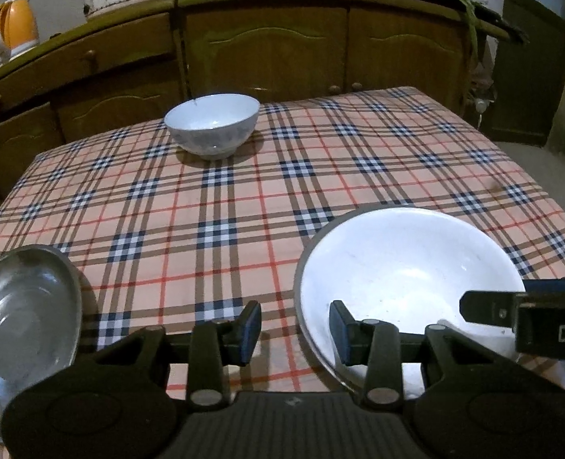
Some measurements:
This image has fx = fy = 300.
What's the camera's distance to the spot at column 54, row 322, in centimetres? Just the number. 20.9
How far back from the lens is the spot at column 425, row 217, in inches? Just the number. 7.8
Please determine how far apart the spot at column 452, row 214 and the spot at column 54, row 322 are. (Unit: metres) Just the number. 0.440
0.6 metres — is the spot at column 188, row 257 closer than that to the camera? Yes
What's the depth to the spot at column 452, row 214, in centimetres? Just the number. 31.3
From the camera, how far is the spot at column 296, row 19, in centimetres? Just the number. 56.1
